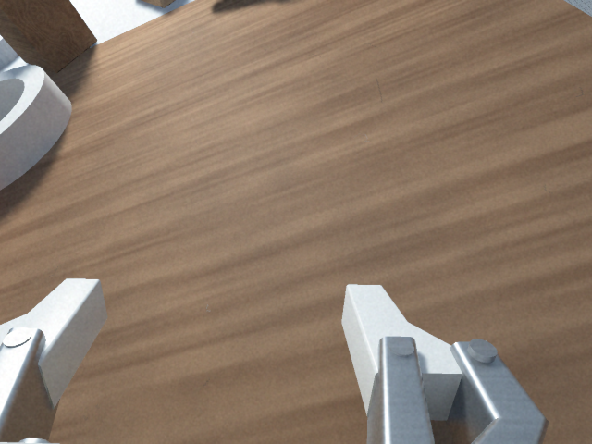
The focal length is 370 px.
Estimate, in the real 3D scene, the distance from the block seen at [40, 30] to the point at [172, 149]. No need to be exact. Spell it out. nineteen centimetres
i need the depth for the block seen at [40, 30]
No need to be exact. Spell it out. twenty-six centimetres
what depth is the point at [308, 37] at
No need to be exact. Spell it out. twenty centimetres
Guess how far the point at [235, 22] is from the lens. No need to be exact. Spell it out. twenty-four centimetres
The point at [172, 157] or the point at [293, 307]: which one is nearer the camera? the point at [293, 307]
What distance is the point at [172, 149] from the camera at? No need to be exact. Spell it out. eighteen centimetres
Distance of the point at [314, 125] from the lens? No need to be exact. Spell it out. sixteen centimetres
